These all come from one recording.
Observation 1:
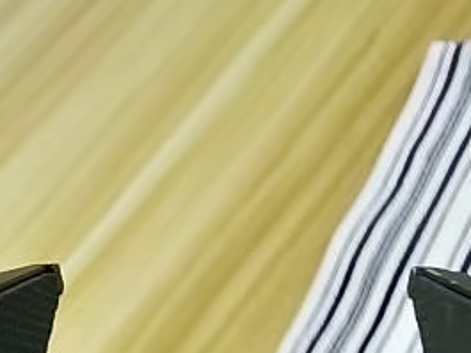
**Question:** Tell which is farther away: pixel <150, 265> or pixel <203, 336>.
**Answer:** pixel <150, 265>

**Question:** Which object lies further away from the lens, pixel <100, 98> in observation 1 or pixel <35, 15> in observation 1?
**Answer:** pixel <35, 15> in observation 1

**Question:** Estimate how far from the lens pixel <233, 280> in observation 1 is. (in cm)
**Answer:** 22.0

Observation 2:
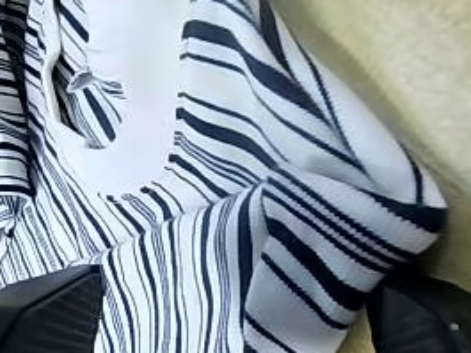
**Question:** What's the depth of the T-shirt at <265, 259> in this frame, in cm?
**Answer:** 9.5

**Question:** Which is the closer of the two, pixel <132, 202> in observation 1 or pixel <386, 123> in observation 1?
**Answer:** pixel <386, 123> in observation 1

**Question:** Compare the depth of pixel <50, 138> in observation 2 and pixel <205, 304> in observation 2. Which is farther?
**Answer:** pixel <50, 138> in observation 2

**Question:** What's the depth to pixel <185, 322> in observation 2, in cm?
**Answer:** 12.9

